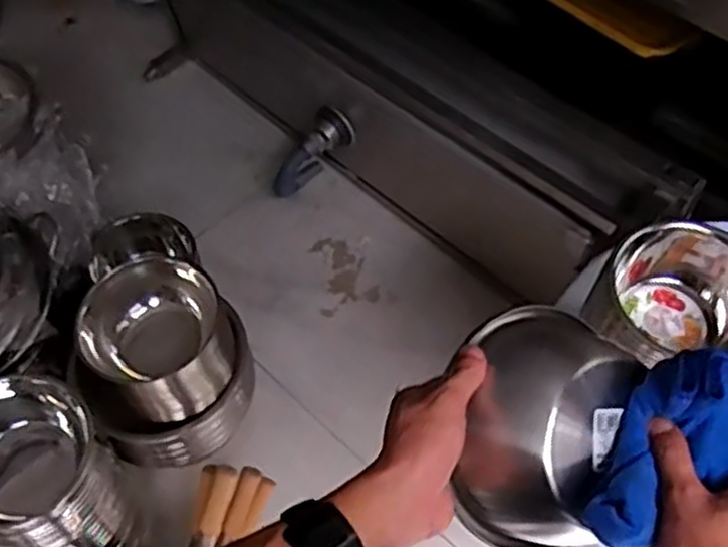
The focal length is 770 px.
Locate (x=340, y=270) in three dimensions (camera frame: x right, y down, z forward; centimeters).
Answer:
(-5.5, -0.6, 180.3)

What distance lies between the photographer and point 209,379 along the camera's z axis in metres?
1.312

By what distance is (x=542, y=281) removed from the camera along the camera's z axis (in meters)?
1.413

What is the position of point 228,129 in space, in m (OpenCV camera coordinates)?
(-0.370, -0.393, 2.075)

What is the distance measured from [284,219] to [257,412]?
54.6cm

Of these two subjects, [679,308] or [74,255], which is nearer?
[679,308]

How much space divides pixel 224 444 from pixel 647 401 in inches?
43.68

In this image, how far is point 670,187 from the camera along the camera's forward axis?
4.211ft

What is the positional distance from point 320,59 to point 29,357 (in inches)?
35.81

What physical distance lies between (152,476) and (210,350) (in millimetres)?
441

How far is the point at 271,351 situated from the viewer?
167.1cm

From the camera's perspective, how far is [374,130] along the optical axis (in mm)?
1767

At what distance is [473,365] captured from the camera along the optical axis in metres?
0.532

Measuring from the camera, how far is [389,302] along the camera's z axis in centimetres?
175.2

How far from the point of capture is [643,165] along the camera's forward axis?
132.8 cm

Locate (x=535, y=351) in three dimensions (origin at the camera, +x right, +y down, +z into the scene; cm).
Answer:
(12.9, 5.8, 58.1)

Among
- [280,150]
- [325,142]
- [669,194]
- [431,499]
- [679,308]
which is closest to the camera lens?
[431,499]

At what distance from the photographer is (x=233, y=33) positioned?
6.799ft

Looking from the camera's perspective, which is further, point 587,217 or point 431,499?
point 587,217

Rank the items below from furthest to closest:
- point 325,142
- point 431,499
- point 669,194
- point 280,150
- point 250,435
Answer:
1. point 280,150
2. point 325,142
3. point 250,435
4. point 669,194
5. point 431,499

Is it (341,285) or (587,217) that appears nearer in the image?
(587,217)

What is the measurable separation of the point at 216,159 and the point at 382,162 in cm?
52.3

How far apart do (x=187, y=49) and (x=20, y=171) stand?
89.1cm
